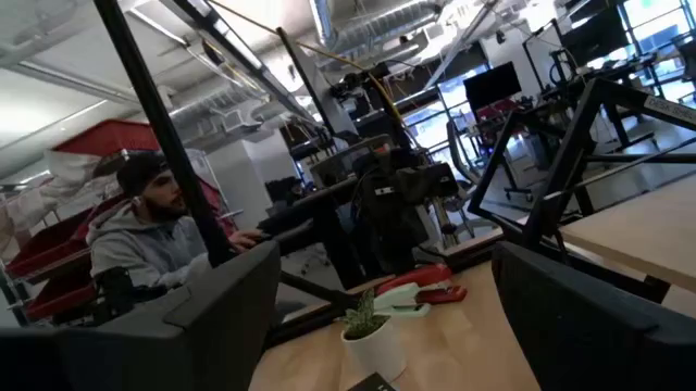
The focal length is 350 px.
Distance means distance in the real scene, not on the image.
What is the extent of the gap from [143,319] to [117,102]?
12.489ft

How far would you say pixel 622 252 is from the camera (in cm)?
25.6

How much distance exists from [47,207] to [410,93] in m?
3.92

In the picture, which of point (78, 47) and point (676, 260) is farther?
point (78, 47)

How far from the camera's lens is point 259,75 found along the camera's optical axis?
279.1 centimetres

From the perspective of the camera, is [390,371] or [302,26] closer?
[390,371]

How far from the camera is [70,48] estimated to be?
244.7 centimetres

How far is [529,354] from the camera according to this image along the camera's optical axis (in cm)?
8.7

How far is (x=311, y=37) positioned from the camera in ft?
11.32

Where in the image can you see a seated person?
(147,244)

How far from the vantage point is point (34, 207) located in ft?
9.45

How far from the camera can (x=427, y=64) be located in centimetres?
450.1

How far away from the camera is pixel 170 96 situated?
3500 millimetres

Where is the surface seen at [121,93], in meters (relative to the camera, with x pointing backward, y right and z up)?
(-3.077, -2.019, 0.896)

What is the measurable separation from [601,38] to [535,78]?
798mm

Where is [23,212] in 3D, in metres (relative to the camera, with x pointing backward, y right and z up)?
(-2.873, -2.689, -0.134)

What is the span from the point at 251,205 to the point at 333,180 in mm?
3253

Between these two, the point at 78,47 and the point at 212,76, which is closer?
the point at 78,47
